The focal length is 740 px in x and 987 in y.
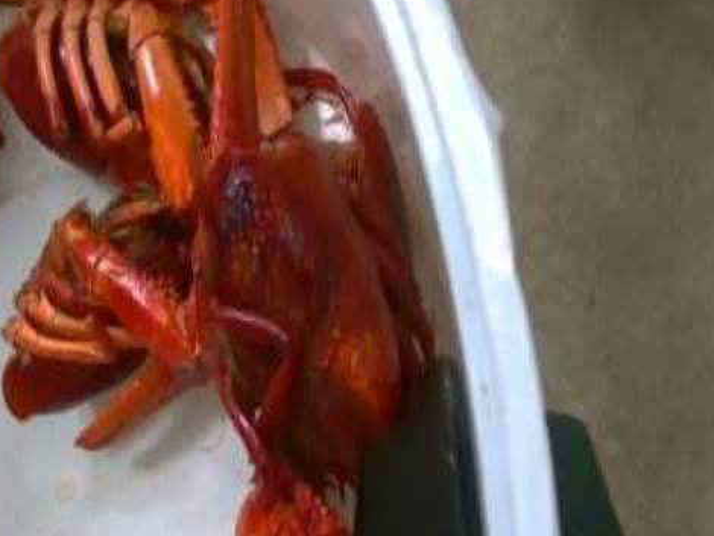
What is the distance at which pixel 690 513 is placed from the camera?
0.67 m

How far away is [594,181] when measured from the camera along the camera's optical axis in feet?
2.38

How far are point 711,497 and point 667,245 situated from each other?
181 mm

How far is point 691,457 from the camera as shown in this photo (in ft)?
2.19

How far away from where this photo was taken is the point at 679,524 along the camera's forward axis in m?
0.67

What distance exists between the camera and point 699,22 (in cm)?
69.6

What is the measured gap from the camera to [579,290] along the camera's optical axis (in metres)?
0.72

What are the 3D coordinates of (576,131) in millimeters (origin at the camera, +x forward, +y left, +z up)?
(738, -220, 101)

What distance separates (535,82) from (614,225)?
0.14 m

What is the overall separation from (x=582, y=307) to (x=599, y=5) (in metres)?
0.23

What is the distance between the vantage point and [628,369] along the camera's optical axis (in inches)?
27.50

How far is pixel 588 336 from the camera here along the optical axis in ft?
2.35

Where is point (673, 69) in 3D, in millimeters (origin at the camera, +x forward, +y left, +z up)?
(703, -304, 142)

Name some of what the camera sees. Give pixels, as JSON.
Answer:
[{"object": "white container", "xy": [462, 175]}]
